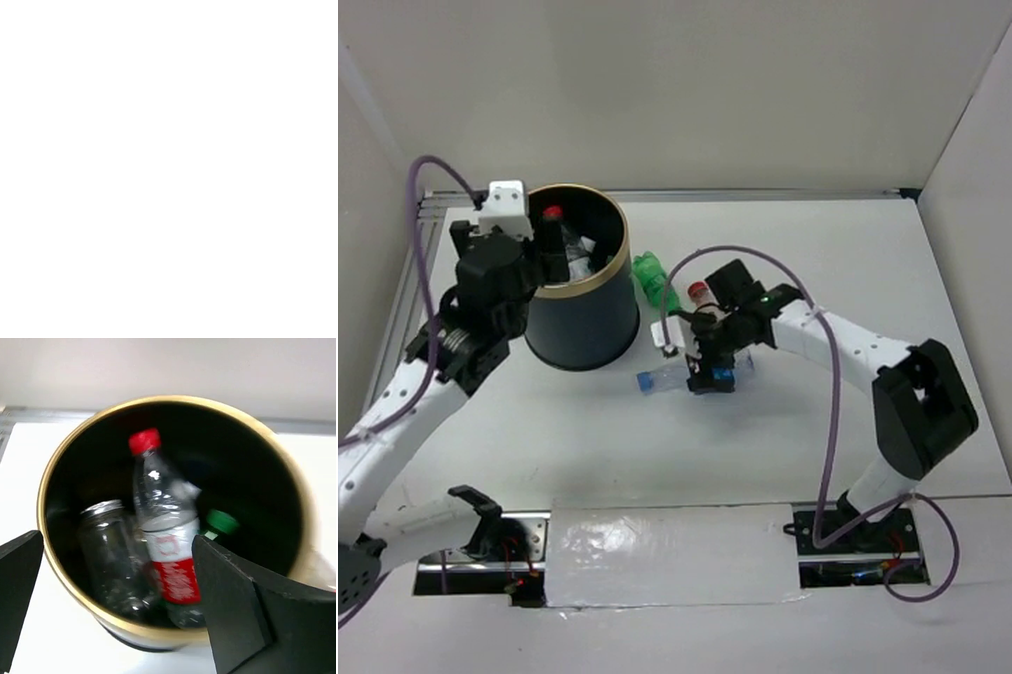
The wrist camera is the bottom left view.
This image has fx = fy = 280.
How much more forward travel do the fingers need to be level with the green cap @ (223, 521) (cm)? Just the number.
12.2
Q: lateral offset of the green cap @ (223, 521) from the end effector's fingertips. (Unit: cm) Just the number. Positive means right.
12.4
